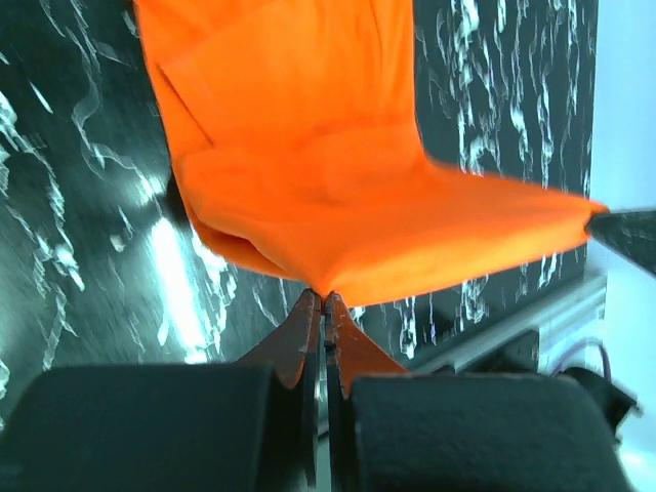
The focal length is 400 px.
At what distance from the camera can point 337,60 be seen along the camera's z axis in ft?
1.06

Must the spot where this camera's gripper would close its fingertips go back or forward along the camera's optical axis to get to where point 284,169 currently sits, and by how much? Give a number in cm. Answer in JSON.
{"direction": "forward", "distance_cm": 15.6}

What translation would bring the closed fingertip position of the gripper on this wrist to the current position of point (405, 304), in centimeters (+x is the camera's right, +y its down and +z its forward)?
(8.3, 4.0, 27.8)

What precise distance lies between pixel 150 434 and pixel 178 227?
0.903ft

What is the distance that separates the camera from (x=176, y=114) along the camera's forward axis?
27.0 centimetres

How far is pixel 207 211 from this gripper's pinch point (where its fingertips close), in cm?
13.7

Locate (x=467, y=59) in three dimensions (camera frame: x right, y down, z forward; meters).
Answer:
(0.145, -0.199, 0.415)

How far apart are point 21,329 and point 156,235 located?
3.89 inches

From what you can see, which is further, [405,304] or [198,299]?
[405,304]

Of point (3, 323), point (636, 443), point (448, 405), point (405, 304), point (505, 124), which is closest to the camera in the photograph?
point (448, 405)

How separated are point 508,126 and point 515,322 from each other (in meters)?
0.26

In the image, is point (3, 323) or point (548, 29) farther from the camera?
point (548, 29)

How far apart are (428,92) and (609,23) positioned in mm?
363

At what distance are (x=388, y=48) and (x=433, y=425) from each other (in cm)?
37.1

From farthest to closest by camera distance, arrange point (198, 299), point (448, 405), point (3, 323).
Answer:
1. point (198, 299)
2. point (3, 323)
3. point (448, 405)

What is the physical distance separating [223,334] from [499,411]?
1.020 ft

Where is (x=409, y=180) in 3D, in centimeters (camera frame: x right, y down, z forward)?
(7.1, -6.1, 35.4)

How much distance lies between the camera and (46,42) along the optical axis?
0.23 m

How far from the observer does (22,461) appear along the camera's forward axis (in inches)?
1.18

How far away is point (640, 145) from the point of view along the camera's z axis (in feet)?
1.86

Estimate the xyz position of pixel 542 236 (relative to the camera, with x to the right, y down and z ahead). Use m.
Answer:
(0.124, -0.008, 0.231)

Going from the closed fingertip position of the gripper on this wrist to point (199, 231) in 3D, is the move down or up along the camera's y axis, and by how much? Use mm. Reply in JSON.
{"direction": "up", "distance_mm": 32}

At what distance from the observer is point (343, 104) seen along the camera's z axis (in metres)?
0.34

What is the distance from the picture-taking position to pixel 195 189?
0.26 metres

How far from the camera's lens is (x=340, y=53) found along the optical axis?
32.5 centimetres

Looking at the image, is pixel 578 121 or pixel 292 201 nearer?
pixel 292 201

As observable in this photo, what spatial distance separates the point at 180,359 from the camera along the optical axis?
0.31 meters
